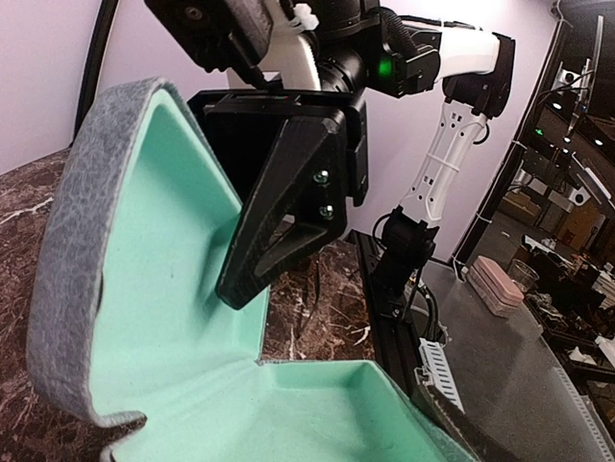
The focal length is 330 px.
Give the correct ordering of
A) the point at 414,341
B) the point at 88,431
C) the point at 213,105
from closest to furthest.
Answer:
the point at 213,105 → the point at 88,431 → the point at 414,341

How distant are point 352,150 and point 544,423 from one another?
537mm

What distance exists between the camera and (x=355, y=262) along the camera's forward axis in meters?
0.64

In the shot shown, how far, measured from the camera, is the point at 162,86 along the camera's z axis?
0.189 feet

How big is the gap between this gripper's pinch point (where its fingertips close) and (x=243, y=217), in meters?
0.07

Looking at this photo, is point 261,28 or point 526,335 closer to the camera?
point 261,28

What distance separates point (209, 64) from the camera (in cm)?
13.3

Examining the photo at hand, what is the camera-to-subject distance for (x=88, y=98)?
2.146 feet

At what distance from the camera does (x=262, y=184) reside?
0.413 ft

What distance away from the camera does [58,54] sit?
0.49 m

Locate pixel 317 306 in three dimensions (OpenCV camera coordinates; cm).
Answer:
(2.7, 10.7, 47.1)

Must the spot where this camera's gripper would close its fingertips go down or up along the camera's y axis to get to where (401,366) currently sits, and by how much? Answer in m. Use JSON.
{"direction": "down", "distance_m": 0.127}

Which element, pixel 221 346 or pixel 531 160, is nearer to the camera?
pixel 221 346

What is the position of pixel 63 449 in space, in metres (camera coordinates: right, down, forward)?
(-0.185, 0.170, 0.174)

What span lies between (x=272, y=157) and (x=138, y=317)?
8.0 cm

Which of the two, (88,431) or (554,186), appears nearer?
(88,431)

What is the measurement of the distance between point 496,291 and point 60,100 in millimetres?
1076

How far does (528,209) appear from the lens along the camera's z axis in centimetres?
430.1

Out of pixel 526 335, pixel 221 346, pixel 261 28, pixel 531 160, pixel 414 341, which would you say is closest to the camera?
pixel 261 28

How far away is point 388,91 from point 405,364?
35.3 cm

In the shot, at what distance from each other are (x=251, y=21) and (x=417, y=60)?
16.0 cm

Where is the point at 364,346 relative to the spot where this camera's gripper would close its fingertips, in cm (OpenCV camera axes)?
(8.7, 10.0, 33.3)

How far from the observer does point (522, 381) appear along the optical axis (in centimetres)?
44.4

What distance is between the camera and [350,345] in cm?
42.0

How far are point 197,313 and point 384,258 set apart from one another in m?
0.47

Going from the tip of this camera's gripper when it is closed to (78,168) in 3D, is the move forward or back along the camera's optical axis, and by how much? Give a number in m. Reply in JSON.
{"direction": "back", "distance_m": 0.042}

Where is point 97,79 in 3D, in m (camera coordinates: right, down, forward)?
(-0.501, -0.379, 0.654)
